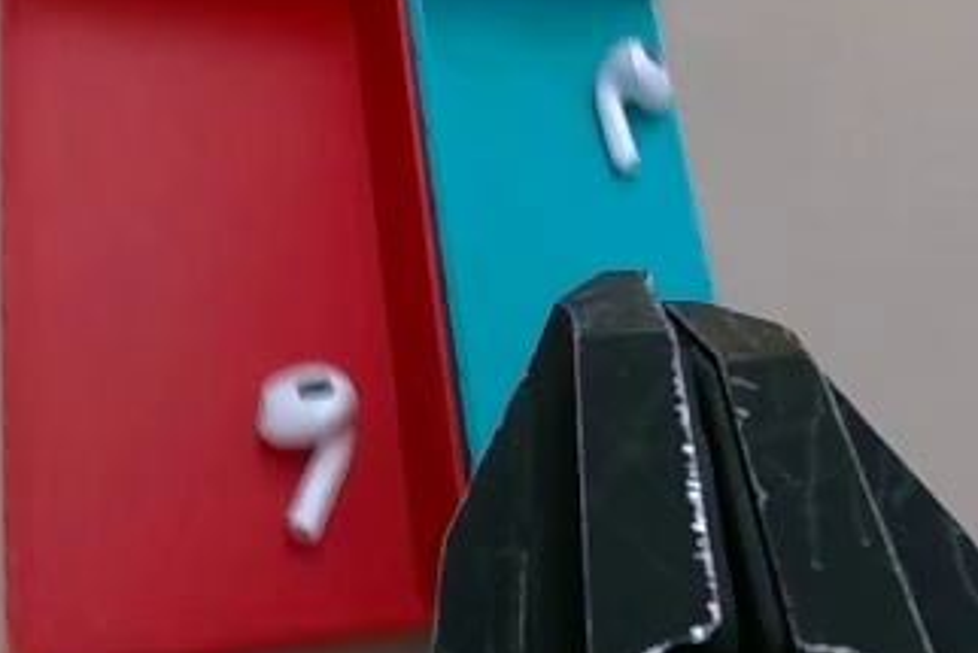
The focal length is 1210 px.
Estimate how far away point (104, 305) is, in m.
0.21
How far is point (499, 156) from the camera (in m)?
0.25
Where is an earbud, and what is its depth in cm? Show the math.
Location: (305, 408)
Opposite edges: (308, 365), (308, 542)
Size in pixels = 542 - 365 = 177 px
Physical size: about 3.1 cm
Depth = focal length * physical size / size in pixels = 1210 * 3.1 / 177 = 21.2 cm
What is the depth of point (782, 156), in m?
0.29
